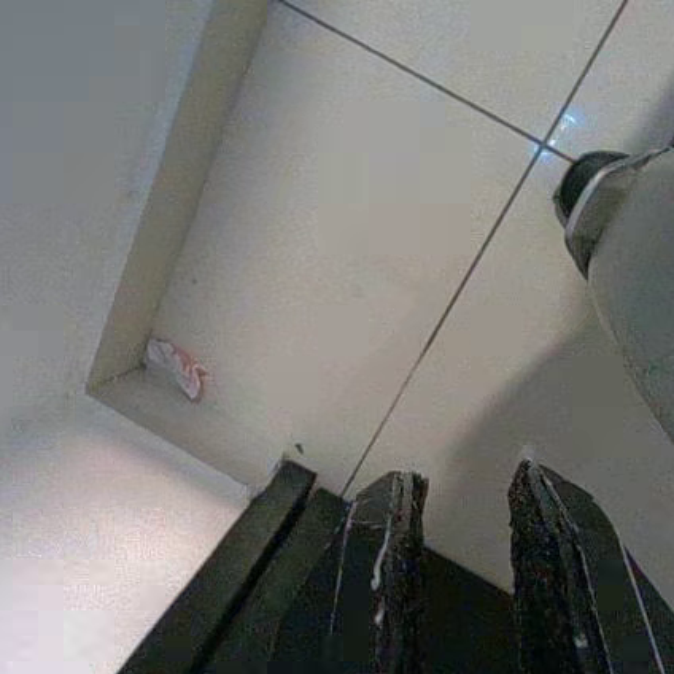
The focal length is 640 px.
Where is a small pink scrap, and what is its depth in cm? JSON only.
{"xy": [175, 364], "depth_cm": 69.2}
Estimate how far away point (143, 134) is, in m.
0.493
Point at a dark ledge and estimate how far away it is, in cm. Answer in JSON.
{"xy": [213, 660], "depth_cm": 44.6}
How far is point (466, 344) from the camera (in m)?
0.624
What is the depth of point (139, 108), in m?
0.471
